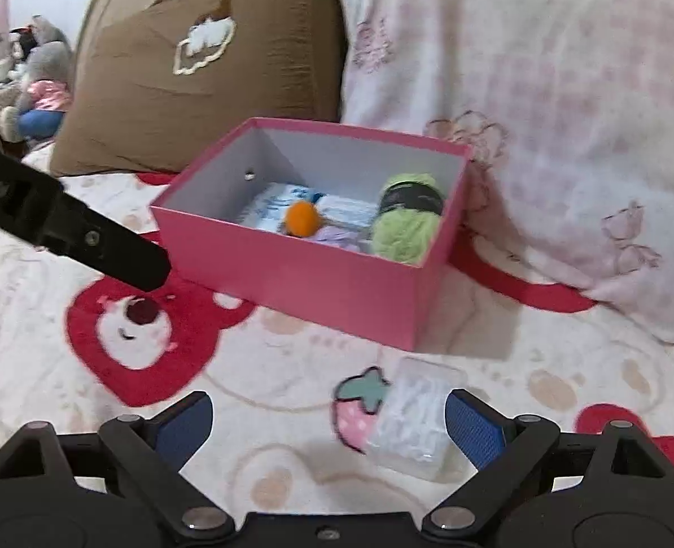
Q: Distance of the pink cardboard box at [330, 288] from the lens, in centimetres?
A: 36.2 centimetres or so.
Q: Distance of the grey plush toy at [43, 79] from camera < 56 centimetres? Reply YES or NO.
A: NO
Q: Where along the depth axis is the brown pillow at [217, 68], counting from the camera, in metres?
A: Roughly 0.553 metres from the viewpoint.
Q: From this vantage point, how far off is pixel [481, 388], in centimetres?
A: The depth is 34.2 centimetres.
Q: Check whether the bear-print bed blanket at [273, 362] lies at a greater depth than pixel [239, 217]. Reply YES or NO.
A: NO
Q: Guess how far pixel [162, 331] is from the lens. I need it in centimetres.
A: Pixel [162, 331] sits about 41.6 centimetres away.
